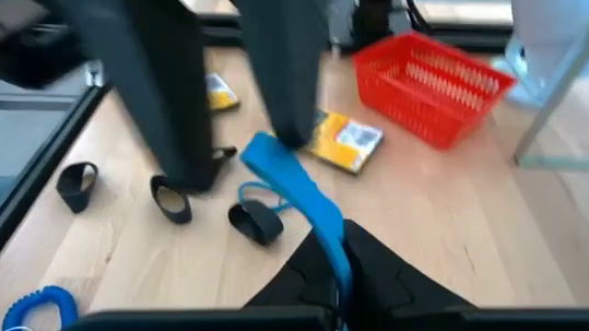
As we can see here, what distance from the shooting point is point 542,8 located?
36.5 centimetres

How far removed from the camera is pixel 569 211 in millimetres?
323

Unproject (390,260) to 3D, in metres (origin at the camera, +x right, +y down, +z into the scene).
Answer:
(0.021, 0.020, 0.075)

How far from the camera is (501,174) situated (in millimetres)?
357

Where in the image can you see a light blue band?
(291,188)

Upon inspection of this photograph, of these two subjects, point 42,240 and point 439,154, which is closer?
point 42,240

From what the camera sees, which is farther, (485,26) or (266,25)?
(485,26)

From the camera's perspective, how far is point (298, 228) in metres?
0.312

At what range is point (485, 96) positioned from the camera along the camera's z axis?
403 mm

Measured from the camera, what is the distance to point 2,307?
0.865ft

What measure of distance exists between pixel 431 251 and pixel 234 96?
28.1 centimetres

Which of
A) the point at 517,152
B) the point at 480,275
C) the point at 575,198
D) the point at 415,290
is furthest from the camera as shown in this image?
the point at 517,152

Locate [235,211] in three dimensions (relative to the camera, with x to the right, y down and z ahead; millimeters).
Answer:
(-51, 40, 307)

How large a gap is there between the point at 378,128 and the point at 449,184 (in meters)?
0.103

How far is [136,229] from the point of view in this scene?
1.021 feet

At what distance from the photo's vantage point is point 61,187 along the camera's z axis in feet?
1.073

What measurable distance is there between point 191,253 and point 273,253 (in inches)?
2.68

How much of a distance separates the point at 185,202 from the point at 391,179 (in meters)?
0.198
